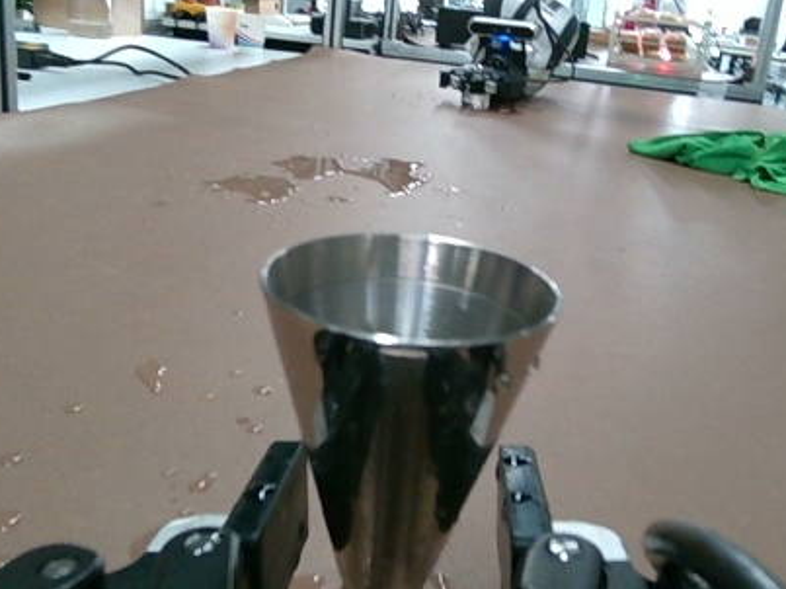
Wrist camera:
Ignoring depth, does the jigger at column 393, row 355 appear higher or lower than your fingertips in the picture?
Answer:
higher
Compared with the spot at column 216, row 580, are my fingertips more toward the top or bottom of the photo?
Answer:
top
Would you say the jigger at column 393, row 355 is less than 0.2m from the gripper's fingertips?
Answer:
yes
